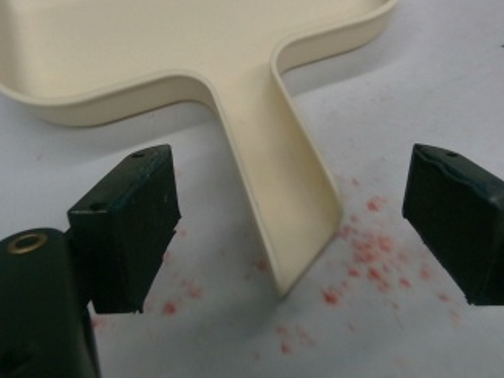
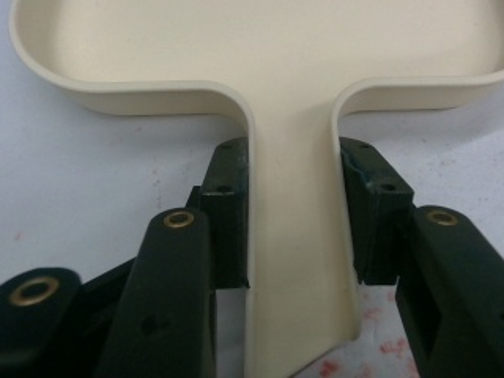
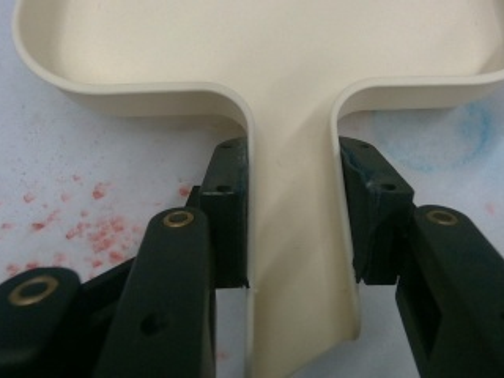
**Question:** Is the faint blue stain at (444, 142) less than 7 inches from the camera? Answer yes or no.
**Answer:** Yes.

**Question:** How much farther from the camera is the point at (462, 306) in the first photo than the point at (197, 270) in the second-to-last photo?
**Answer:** 1.8 inches.

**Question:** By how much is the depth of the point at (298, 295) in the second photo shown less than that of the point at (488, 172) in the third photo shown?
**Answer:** 1.1 inches.

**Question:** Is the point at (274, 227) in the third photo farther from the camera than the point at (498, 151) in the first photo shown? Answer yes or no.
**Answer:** No.

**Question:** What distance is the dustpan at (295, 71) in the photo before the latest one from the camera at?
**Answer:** Approx. 4.6 inches.

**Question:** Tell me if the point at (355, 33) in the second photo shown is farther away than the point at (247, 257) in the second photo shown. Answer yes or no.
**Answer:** Yes.

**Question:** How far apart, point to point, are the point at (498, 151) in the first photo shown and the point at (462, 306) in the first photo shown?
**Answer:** Approx. 2.5 inches.

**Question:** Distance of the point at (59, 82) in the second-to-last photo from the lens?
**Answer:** Approx. 3.9 inches.

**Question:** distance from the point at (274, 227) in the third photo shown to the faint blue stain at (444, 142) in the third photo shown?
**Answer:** Approx. 3.0 inches.

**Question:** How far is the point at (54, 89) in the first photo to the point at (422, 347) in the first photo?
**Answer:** Approx. 6.8 inches.

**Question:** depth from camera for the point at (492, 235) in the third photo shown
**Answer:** Approx. 4.7 inches.

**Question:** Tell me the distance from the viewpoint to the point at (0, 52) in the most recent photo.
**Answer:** Approx. 5.8 inches.

